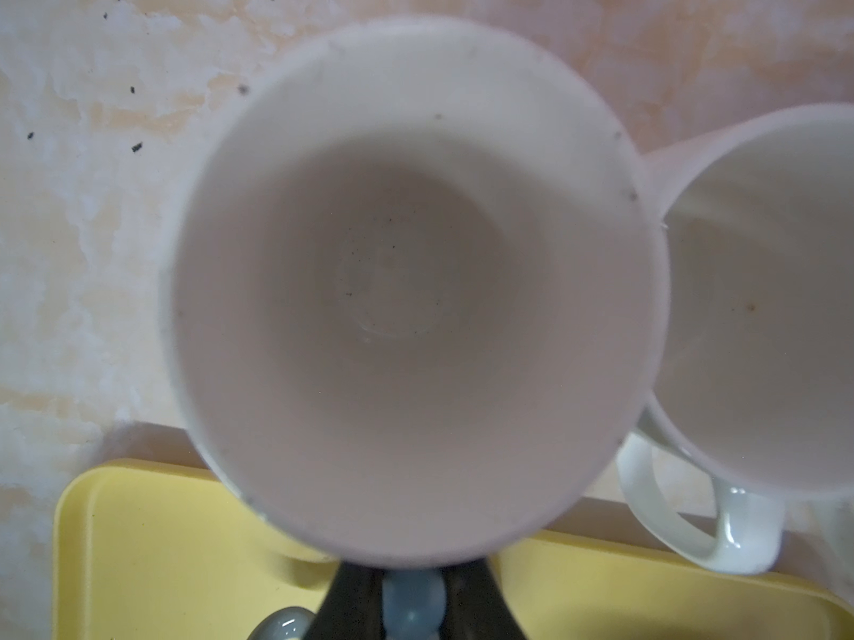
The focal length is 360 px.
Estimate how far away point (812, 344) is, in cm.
10.1
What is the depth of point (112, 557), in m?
0.190
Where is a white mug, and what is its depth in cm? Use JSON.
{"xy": [794, 401], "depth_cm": 9.9}
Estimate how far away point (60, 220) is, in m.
0.178
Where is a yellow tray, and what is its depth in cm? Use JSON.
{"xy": [164, 569], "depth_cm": 18.9}
